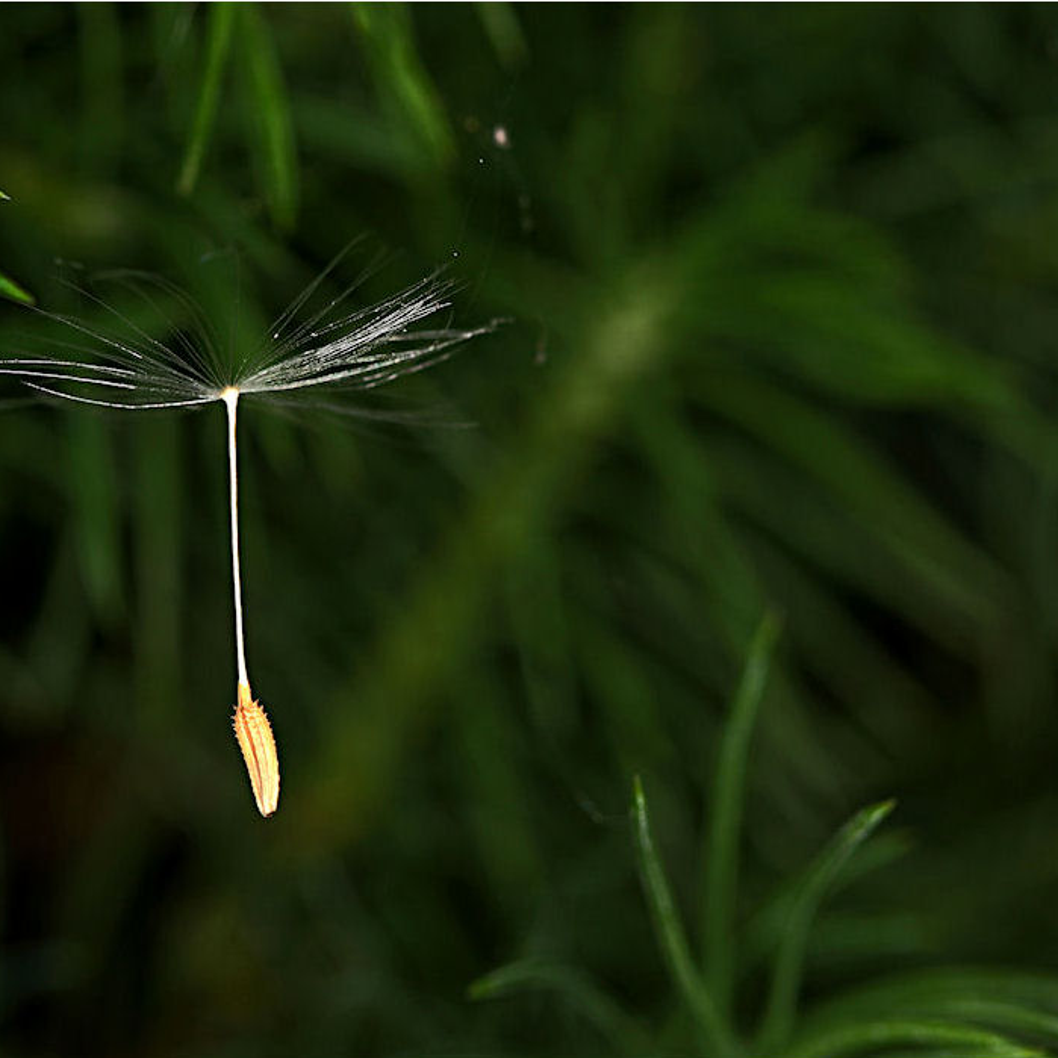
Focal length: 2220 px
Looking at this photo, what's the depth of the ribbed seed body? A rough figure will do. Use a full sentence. Relative to the camera, the ribbed seed body sits at a depth of 59 mm.
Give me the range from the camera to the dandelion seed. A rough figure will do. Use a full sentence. The z-distance from the camera to the dandelion seed is 70 mm.
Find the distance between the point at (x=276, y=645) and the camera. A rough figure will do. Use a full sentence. The image puts the point at (x=276, y=645) at a depth of 98 mm.
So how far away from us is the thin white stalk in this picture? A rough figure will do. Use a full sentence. The image puts the thin white stalk at a depth of 59 mm.
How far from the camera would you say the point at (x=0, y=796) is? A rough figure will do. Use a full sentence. The distance from the camera to the point at (x=0, y=796) is 101 mm.
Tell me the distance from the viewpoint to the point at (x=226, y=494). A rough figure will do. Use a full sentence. The z-distance from the camera to the point at (x=226, y=494) is 91 mm.
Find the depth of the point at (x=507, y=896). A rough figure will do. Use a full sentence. Seen from the camera, the point at (x=507, y=896) lies at a depth of 101 mm.
